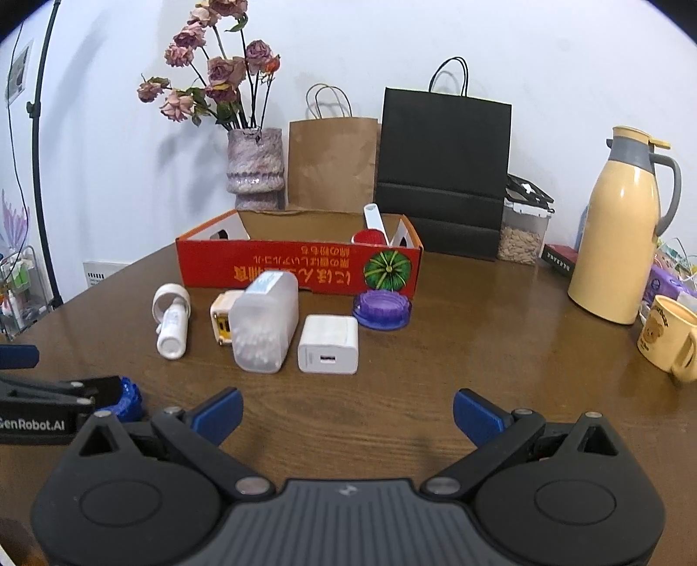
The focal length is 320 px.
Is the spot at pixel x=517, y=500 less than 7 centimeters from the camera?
Yes.
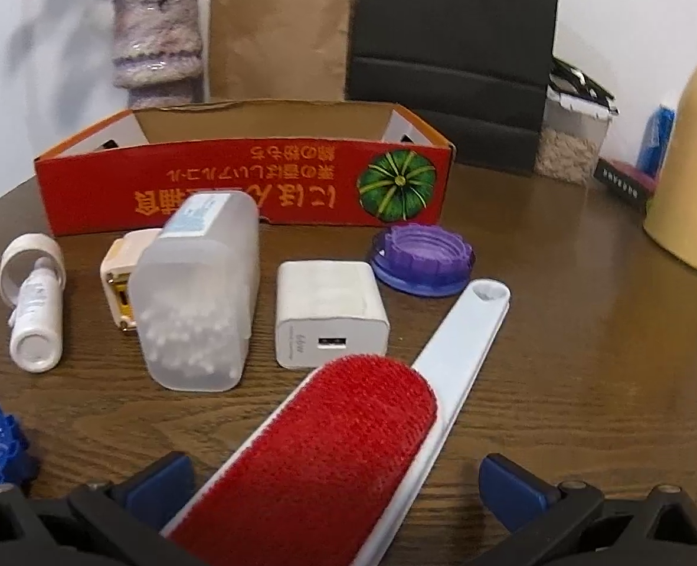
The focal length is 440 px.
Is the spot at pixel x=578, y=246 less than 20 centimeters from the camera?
No.
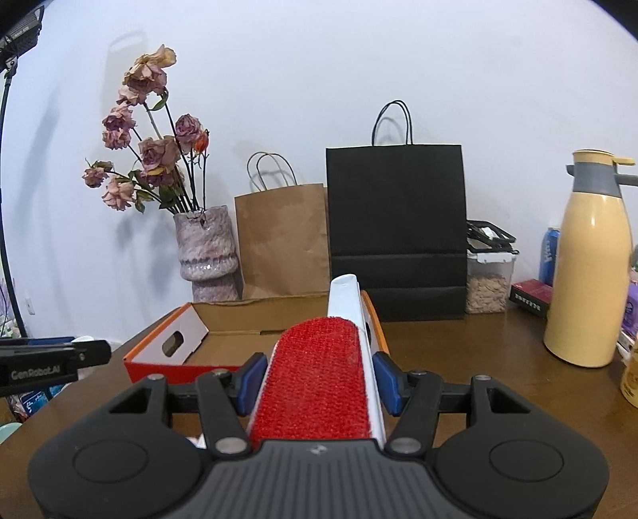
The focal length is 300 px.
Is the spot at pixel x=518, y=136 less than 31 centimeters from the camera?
No.
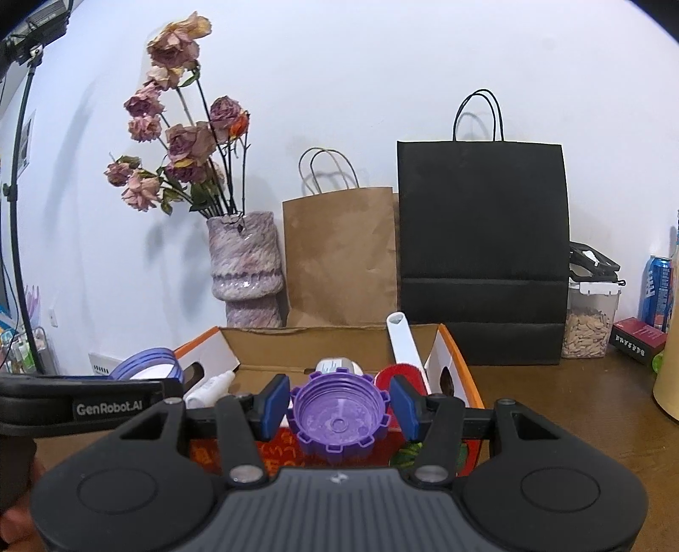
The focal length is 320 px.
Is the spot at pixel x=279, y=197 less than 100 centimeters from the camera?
Yes.
